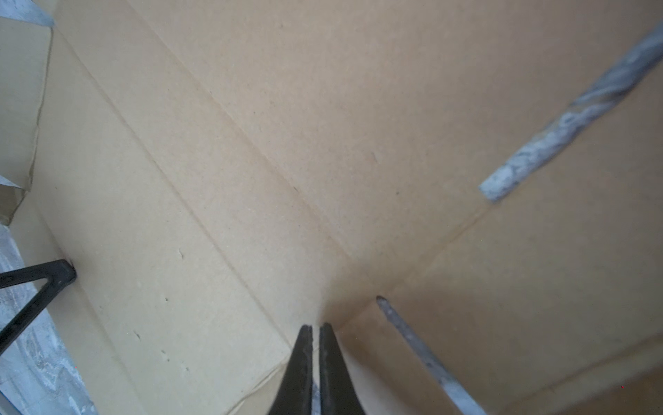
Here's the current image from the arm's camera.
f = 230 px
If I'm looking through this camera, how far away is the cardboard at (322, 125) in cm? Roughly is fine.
The camera is 10 cm from the cardboard at (322, 125).
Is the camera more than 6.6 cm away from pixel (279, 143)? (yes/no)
yes
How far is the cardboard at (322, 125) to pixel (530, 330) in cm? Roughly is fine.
Looks like 10 cm.
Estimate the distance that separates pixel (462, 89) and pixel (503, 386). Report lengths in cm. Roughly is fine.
Estimated: 9 cm.
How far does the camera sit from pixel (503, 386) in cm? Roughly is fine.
9 cm from the camera.
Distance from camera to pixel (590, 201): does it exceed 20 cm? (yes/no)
no
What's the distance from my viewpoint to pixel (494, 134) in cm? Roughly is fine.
Looks like 8 cm.
